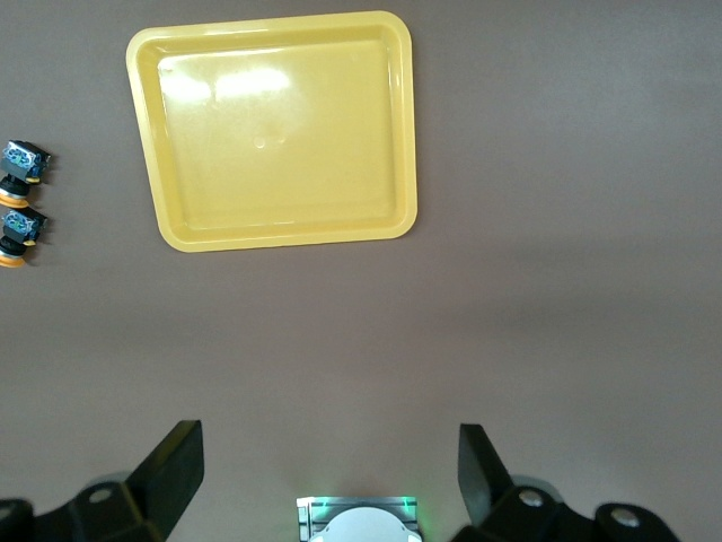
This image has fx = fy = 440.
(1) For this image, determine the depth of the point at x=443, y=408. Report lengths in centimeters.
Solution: 65
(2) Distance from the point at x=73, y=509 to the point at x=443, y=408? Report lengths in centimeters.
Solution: 60
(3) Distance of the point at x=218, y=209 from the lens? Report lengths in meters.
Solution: 0.58
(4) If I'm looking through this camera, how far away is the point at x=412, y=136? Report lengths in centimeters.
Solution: 53
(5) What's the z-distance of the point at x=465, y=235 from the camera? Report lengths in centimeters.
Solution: 58
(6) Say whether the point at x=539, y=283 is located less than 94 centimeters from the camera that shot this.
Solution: yep
